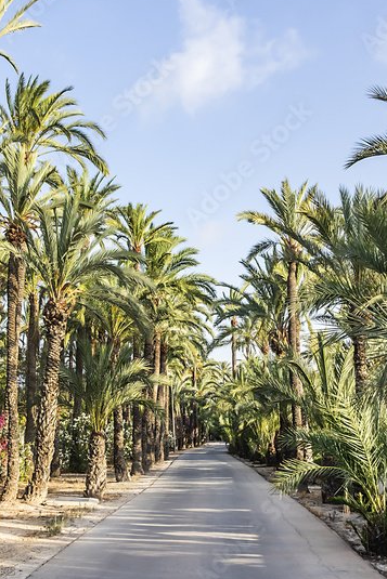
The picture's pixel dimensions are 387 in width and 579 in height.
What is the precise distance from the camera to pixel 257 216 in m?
25.3

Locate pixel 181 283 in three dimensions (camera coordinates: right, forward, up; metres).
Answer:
(-0.59, 29.39, 0.26)

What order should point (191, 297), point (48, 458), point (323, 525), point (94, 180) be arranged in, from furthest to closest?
point (191, 297)
point (94, 180)
point (48, 458)
point (323, 525)

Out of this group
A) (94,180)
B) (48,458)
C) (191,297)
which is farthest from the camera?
(191,297)

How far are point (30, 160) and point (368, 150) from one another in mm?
9338

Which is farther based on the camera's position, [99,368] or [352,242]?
[99,368]

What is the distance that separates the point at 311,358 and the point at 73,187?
1075cm

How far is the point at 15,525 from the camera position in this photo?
39.2 ft

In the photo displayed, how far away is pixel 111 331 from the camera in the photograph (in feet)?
73.0

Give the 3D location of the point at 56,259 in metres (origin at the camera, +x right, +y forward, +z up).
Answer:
(-3.61, 15.99, 0.78)

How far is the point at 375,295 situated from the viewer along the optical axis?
445 inches

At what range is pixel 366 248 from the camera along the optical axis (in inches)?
399

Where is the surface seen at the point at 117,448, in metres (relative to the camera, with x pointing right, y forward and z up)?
(-2.88, 22.49, -6.06)

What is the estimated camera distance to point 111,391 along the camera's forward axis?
17.7m

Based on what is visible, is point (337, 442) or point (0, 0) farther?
point (0, 0)

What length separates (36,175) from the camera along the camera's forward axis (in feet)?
55.9

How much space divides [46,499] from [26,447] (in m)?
3.67

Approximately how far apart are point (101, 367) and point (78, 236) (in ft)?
13.5

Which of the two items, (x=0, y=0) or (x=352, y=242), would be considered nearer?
(x=352, y=242)

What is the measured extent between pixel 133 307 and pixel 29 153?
5324 millimetres

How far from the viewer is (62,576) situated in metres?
7.68

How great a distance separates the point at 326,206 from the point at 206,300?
46.7 feet

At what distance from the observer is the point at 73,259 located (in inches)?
637
